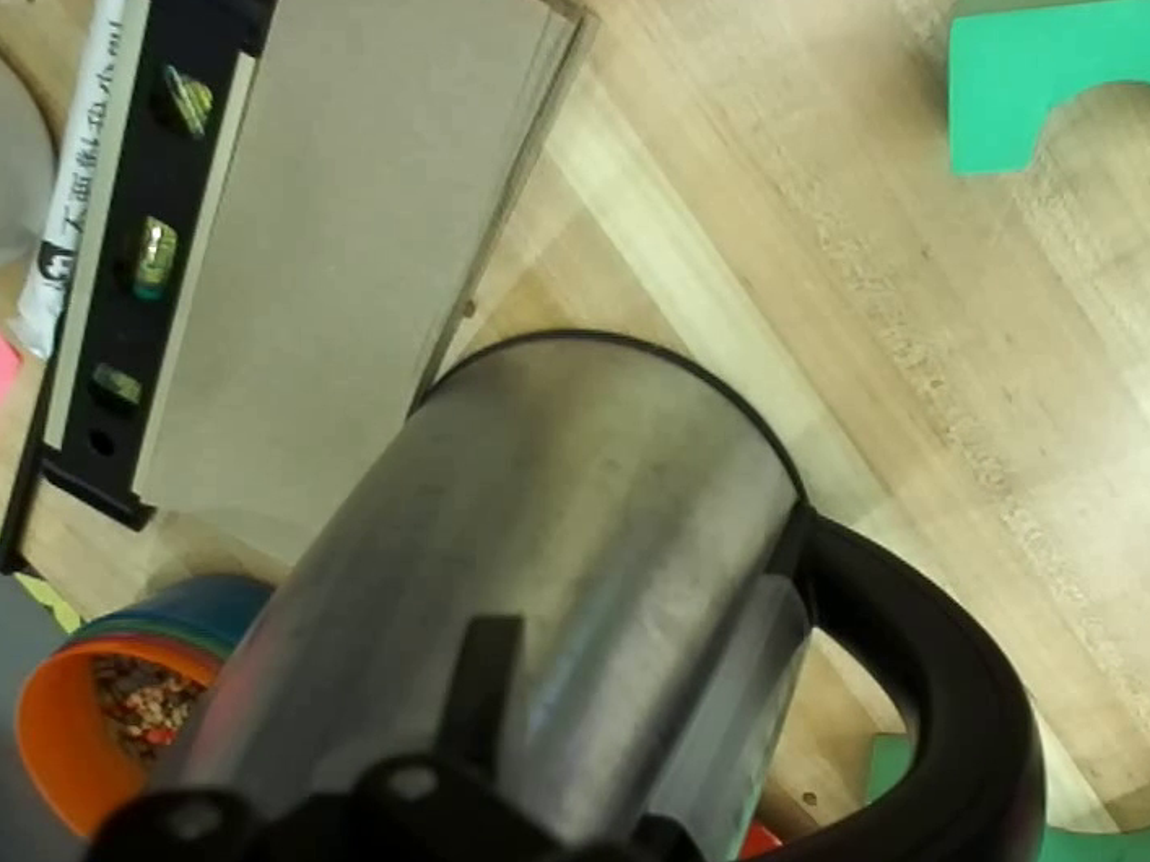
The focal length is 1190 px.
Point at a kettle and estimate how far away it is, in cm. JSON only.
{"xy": [579, 506], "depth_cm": 31.7}
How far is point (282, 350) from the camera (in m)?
0.40
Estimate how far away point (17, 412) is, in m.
0.47
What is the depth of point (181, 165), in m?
0.38
